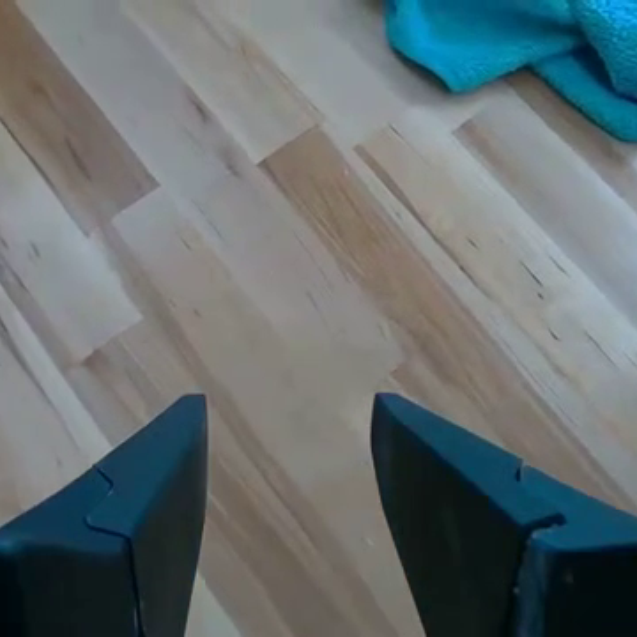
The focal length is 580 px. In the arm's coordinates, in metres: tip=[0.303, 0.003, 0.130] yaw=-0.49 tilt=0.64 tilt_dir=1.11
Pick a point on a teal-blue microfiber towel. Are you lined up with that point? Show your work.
Teal-blue microfiber towel: pixel (620, 52)
Going straight down, the gripper lands at: (277, 455)
Gap right in the image ≈ 0.167 m
Gap up in the image ≈ 0.188 m
Image right, in the arm's axes = (cos(yaw), sin(yaw)) = (cos(-0.49), sin(-0.49)) = (0.882, -0.471)
Image up, in the arm's axes = (-sin(yaw), cos(yaw)) = (0.471, 0.882)
Move = gap right × image right + gap up × image up = 0.167 × (0.882, -0.471) + 0.188 × (0.471, 0.882) = (0.236, 0.087) m
Goal = tip + move = (0.303, 0.003) + (0.236, 0.087) = (0.539, 0.090) m
Length of the move = √(0.236² + 0.087²) = 0.252 m
Lined up (within 0.02 m)? 0.252 ≥ 0.02, so no
